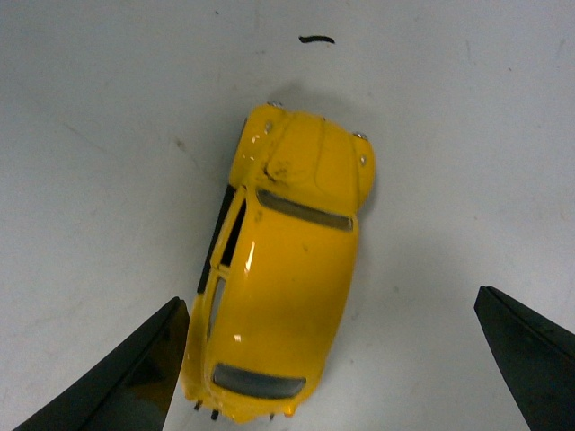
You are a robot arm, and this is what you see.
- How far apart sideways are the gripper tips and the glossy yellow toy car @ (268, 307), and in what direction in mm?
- 13 mm to the left
